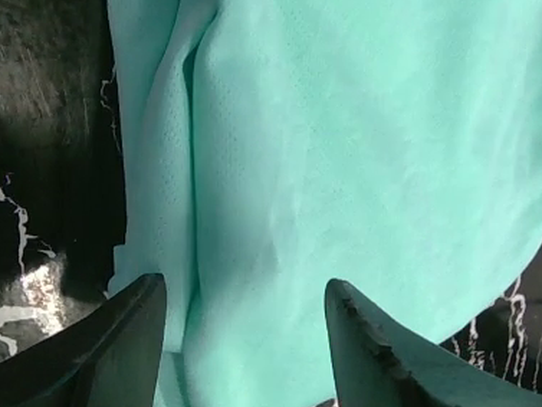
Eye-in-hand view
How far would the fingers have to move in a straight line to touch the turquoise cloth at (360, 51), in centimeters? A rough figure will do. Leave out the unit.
8
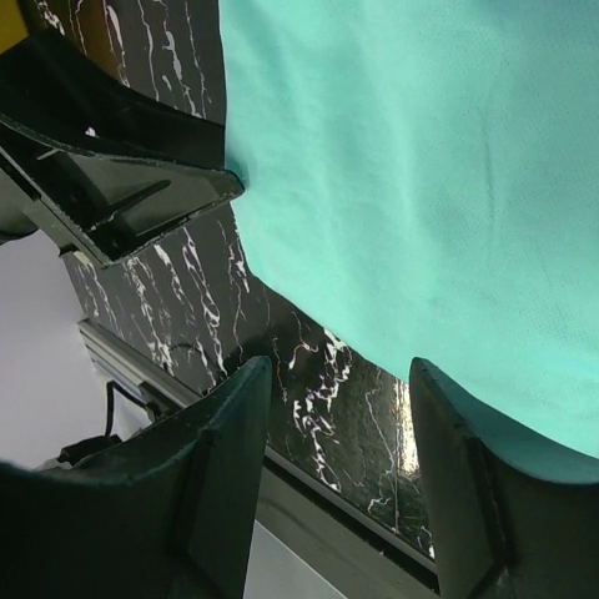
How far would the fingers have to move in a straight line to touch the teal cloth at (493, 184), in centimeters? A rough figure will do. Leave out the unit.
9
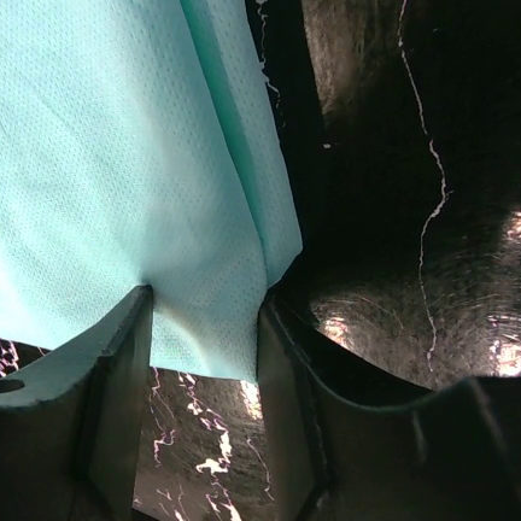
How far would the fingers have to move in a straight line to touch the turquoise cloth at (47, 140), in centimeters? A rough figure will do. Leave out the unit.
7
